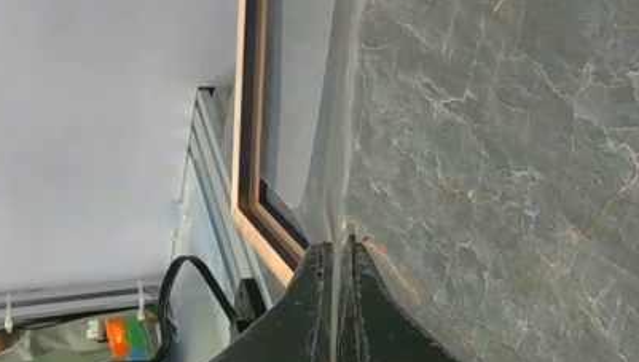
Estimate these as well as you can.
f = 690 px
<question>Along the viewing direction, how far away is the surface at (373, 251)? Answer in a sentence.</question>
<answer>The surface at (373, 251) appears at a camera distance of 34.7 cm.</answer>
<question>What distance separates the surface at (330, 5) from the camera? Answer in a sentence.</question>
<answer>Measured from the camera, the surface at (330, 5) is 38.0 cm away.</answer>
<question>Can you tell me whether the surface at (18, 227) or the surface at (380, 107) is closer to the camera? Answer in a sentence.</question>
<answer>Between the surface at (18, 227) and the surface at (380, 107), the one closer to the camera is the surface at (380, 107).</answer>
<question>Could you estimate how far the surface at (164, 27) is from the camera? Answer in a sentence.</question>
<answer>The depth at the surface at (164, 27) is 60.6 cm.</answer>
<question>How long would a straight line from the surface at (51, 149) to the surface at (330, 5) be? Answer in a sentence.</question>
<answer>The distance separating the surface at (51, 149) and the surface at (330, 5) is roughly 38.7 cm.</answer>
